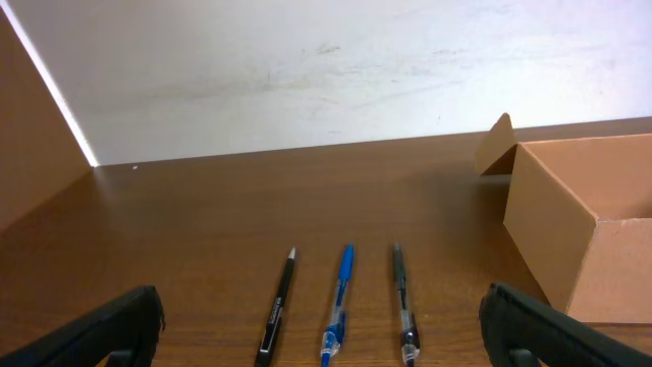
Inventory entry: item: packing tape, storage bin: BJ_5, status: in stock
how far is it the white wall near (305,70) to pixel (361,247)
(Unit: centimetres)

34.1 cm

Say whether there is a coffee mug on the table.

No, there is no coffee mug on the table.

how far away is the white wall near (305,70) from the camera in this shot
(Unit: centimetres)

56.9 cm

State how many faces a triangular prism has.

A triangular prism has five faces.

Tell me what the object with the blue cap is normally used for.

Writing or drawing

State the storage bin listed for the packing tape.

BJ_5

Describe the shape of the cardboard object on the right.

It is a rectangular box with an open top.

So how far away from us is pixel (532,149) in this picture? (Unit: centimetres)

32.5 cm

